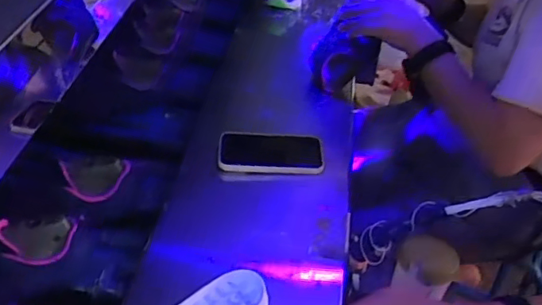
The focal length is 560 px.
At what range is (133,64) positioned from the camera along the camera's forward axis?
95.5cm

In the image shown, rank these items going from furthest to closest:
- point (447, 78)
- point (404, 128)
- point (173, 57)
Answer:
1. point (404, 128)
2. point (173, 57)
3. point (447, 78)

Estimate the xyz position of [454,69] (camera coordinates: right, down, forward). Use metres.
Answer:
(0.287, -0.130, 0.879)

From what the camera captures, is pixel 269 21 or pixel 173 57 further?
pixel 269 21

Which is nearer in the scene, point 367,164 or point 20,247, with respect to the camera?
point 20,247

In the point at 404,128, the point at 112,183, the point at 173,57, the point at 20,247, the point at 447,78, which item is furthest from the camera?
the point at 404,128

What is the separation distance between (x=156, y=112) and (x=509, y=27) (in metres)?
0.580

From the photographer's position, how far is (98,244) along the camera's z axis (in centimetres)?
75.3

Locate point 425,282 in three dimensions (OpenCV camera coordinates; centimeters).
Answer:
(19.9, 16.7, 72.1)

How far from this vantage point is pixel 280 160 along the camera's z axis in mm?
829

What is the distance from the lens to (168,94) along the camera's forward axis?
100.6 cm

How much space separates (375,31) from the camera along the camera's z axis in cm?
89.5

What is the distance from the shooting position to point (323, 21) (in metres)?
1.167

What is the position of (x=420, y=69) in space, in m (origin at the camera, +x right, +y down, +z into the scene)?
(0.231, -0.129, 0.870)

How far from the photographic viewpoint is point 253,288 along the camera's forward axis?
2.129 ft

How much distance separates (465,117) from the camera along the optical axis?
846 millimetres

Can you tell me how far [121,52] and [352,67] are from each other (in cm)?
38.9

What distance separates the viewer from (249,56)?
46.45 inches

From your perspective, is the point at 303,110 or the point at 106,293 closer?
the point at 106,293

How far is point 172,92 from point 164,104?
0.113 feet

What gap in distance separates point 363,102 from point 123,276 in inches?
49.59

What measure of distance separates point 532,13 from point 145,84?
617mm

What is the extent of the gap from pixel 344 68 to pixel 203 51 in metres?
0.329
